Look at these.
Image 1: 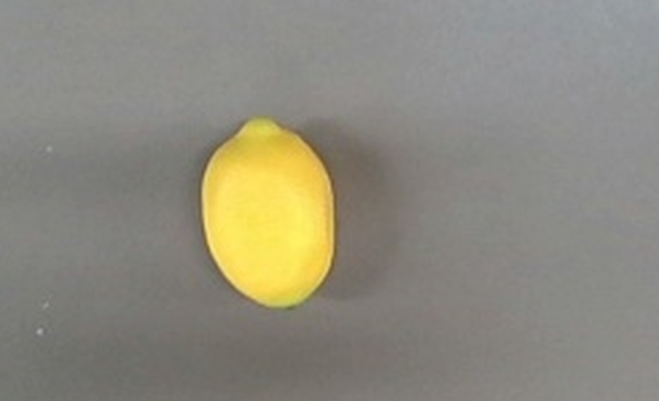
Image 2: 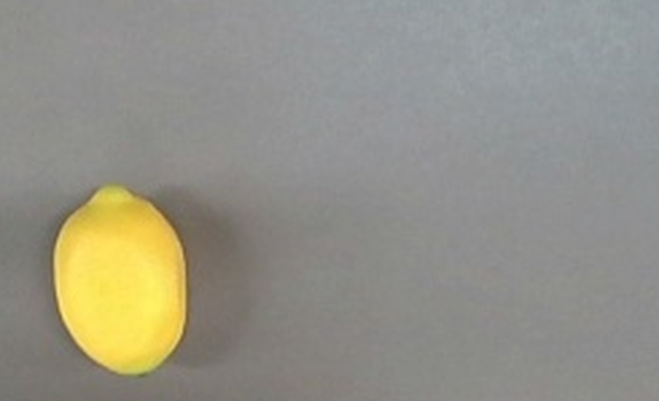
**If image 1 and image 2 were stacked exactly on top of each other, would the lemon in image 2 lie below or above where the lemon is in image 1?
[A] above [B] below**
[B]

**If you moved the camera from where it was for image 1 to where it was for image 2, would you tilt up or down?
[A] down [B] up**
[B]

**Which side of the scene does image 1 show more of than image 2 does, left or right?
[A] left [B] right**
[A]

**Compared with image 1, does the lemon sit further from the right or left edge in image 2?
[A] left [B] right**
[B]

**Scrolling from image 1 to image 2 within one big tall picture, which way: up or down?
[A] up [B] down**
[A]

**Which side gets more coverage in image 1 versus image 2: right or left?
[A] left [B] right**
[A]

